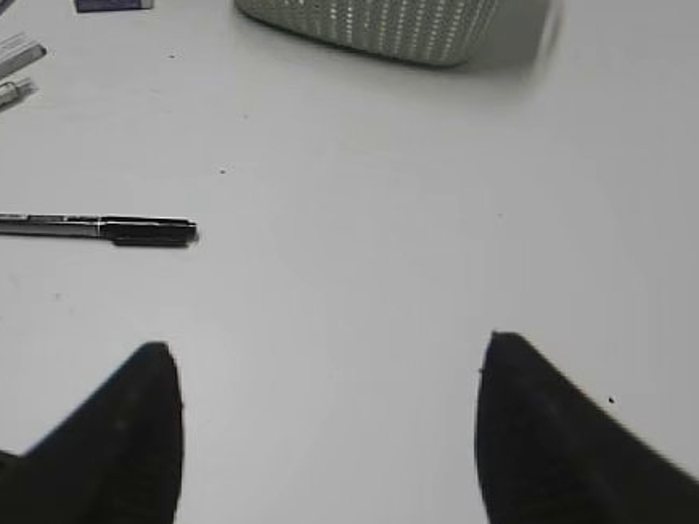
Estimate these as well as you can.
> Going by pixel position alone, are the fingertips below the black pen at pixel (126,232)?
yes
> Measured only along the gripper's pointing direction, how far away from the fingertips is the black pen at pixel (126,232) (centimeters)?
27.4 cm
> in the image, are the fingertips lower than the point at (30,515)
no
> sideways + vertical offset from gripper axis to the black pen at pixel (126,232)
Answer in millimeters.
left by 103 mm, down by 93 mm
